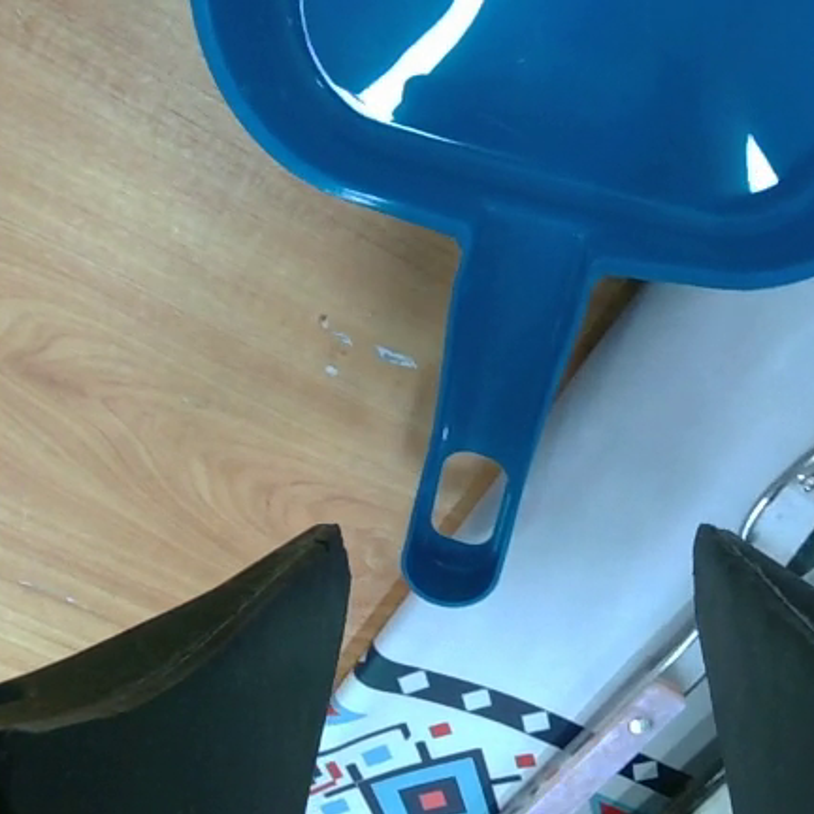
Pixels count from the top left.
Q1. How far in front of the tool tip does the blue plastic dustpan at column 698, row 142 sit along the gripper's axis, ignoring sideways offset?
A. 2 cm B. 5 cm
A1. B. 5 cm

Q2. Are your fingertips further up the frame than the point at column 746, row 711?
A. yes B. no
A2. A. yes

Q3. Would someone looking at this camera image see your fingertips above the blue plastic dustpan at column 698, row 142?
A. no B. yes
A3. A. no

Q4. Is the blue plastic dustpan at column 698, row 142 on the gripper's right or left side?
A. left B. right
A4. B. right

